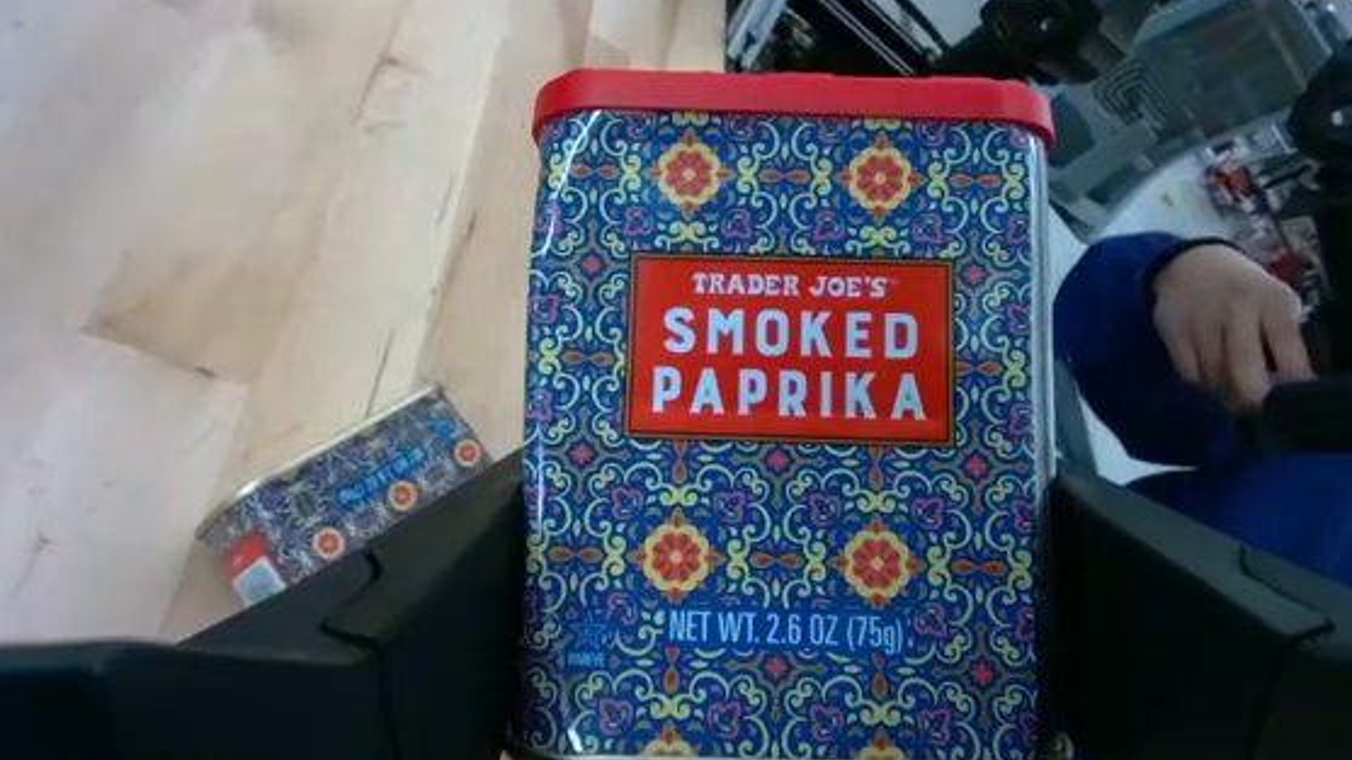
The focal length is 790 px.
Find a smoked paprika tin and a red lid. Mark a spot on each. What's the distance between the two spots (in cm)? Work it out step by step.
Smoked paprika tin: pixel (787, 464), depth ≈ 8.4 cm
Red lid: pixel (593, 88), depth ≈ 9.1 cm
Gap across the image ≈ 4.8 cm
Depth gap = 9.1 − 8.4 = 0.7 cm
Straight-line distance = √(gap across the image² + depth gap²) = √(4.8² + 0.7²) = 4.9 cm
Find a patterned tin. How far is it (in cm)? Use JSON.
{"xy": [307, 513], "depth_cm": 18.7}
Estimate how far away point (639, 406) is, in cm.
8.5
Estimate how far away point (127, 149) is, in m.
0.237
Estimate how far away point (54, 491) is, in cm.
19.3
